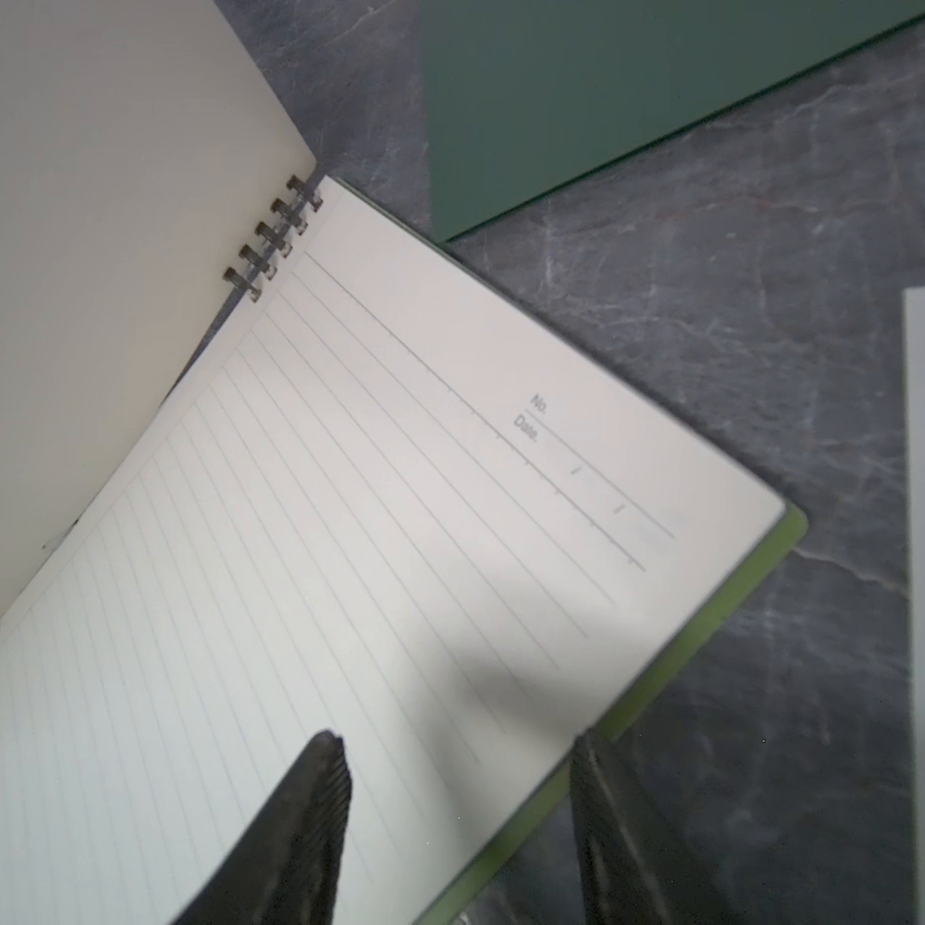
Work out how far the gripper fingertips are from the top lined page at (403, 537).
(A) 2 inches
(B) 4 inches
A
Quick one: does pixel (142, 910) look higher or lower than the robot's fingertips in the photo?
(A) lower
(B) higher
A
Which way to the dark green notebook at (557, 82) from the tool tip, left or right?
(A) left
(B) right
B
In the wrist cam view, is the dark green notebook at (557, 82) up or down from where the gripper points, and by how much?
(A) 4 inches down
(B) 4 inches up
B
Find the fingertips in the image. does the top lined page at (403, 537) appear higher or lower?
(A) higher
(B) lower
A
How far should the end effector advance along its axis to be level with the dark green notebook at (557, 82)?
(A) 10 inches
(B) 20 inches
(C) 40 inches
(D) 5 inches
D
